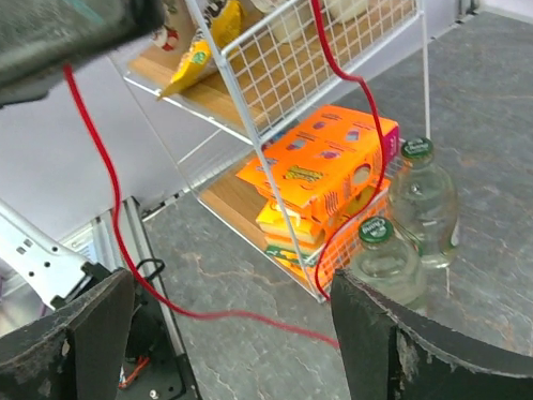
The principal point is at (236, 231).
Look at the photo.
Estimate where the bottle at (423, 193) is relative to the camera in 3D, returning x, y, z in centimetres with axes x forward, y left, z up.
(38.1, -17.0, 3.4)
